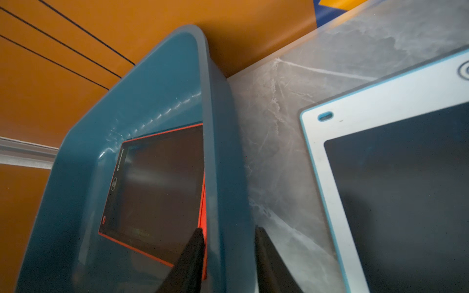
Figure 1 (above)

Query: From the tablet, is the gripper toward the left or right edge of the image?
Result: right
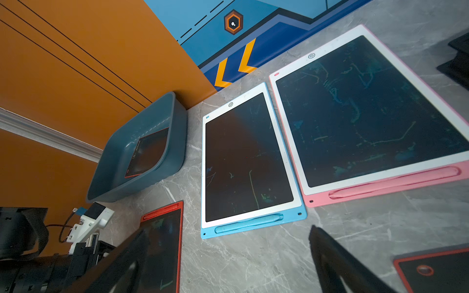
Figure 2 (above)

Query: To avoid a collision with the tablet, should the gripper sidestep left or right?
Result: left
